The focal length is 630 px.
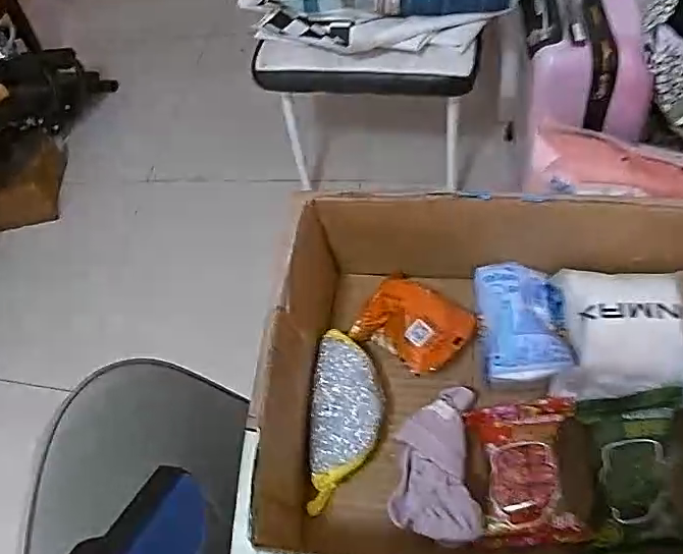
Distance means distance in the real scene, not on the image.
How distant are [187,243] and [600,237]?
120.9cm

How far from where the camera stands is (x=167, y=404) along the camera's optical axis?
0.477 m

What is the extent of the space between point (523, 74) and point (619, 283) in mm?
822

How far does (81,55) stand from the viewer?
2.016 m

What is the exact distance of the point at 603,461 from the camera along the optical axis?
15.26 inches

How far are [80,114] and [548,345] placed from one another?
1.812 meters

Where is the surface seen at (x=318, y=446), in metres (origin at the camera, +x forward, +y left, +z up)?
(0.435, 0.018, -0.120)

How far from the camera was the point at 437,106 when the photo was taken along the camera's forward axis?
1.599 m

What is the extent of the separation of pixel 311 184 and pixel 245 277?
0.284 metres

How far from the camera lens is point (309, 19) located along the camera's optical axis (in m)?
1.118

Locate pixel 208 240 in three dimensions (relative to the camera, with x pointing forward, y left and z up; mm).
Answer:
(1498, 325, 87)

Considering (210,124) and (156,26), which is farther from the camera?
(156,26)

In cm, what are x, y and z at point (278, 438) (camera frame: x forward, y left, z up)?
(40.3, 4.3, -10.5)

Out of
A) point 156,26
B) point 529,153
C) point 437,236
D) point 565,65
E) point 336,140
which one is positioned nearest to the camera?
point 437,236

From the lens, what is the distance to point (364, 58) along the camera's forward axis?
1097 mm

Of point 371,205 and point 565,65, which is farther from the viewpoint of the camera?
point 565,65

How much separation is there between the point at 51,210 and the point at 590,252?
1544 millimetres

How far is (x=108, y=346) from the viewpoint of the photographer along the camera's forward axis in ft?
4.626

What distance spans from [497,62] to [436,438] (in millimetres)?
1468

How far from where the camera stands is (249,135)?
1.646 m

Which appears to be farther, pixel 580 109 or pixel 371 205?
pixel 580 109

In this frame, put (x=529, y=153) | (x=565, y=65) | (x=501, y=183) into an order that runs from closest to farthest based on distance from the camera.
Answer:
(x=565, y=65), (x=529, y=153), (x=501, y=183)

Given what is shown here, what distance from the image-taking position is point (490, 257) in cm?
48.7
